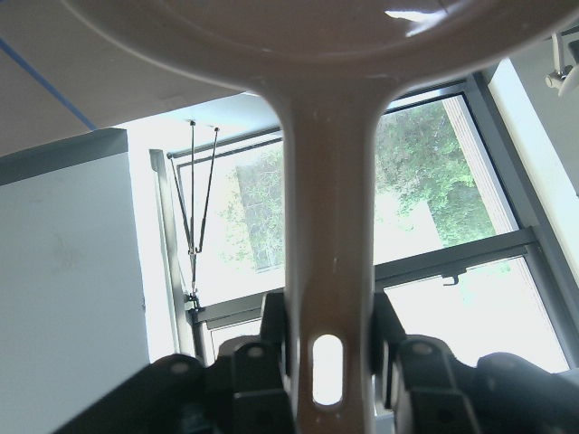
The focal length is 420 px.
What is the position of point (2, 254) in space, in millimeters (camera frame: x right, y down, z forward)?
(-1107, 148, 1584)

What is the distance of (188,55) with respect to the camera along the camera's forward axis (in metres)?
0.158

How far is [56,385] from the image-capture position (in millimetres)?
1433

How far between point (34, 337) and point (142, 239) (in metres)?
0.500

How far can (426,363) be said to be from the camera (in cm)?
10.2

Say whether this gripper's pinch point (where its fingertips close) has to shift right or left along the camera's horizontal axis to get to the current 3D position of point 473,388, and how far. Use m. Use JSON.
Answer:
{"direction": "right", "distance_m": 0.024}

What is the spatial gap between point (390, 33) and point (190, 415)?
0.162 metres

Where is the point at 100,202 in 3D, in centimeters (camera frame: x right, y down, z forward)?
(-74.4, -5.0, 160.5)

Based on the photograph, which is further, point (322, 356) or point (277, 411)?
point (322, 356)

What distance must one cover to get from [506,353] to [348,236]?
56 mm

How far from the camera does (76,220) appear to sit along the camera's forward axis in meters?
1.593

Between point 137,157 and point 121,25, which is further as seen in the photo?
point 137,157

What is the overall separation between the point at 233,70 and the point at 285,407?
11.7 centimetres

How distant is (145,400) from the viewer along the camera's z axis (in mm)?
89

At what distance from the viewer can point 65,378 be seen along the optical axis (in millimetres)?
1436

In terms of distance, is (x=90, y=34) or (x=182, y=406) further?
(x=90, y=34)

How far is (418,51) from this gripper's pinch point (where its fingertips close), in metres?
0.111

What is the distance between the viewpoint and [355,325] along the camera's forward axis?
138 millimetres

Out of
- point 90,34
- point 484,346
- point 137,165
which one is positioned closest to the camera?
point 90,34

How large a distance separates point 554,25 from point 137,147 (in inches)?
69.09

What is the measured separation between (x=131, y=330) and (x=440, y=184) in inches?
50.07

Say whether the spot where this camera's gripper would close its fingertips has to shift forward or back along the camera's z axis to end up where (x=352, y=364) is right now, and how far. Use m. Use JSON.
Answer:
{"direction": "back", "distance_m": 0.020}

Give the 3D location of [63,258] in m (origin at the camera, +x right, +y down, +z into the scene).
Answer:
(-0.858, 0.158, 1.555)

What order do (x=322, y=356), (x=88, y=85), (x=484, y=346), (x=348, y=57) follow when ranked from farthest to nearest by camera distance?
(x=484, y=346), (x=88, y=85), (x=348, y=57), (x=322, y=356)

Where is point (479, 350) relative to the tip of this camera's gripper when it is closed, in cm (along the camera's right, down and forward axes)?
(62.2, 43.0, 130.3)

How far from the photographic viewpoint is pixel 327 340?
139mm

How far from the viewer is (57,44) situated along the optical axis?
1.541 feet
